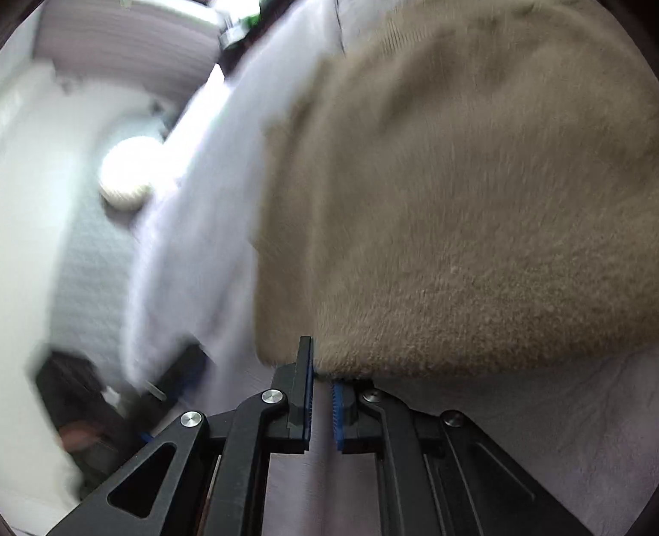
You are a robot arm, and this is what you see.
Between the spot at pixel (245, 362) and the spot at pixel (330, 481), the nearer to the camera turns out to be the spot at pixel (330, 481).
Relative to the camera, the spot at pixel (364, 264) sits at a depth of 11.6 cm.
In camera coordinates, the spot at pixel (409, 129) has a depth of 11.7 cm.
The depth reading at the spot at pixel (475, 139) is 9.1 cm.
